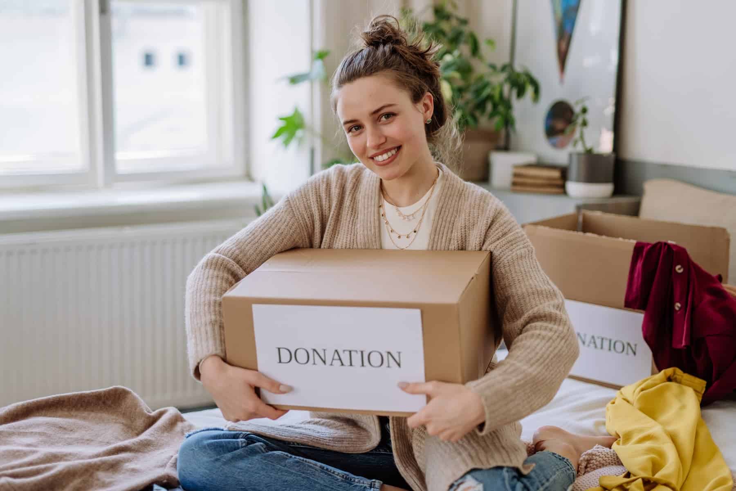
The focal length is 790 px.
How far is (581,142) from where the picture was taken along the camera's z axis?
257 cm

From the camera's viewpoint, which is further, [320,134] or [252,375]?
[320,134]

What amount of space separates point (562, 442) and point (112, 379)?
67.3 inches

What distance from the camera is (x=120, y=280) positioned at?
2.62 meters

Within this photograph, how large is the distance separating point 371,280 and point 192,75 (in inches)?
84.7

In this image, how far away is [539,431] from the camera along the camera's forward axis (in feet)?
5.01

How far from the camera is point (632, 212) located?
242 cm

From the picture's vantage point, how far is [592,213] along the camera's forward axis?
2148mm

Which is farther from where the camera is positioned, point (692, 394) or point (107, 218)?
point (107, 218)

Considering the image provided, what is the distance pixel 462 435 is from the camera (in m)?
1.11

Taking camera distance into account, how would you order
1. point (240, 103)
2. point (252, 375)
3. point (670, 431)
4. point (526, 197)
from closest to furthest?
point (252, 375) < point (670, 431) < point (526, 197) < point (240, 103)

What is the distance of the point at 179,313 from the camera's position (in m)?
2.74

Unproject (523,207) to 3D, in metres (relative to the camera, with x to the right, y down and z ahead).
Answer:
(0.50, -0.12, 2.53)

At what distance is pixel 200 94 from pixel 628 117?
1608 millimetres

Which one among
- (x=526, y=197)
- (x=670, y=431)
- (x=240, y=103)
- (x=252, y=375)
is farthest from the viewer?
(x=240, y=103)

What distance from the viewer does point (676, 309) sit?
1671 mm

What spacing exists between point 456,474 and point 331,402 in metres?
0.22

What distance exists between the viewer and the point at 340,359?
1.12 m

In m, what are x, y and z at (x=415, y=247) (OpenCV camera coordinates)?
(0.08, 0.00, 1.42)

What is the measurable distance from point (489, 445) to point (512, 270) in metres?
0.30

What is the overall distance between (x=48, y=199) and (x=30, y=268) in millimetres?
317

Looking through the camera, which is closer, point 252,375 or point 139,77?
point 252,375

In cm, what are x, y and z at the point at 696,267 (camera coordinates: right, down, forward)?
(70, 5, 169)
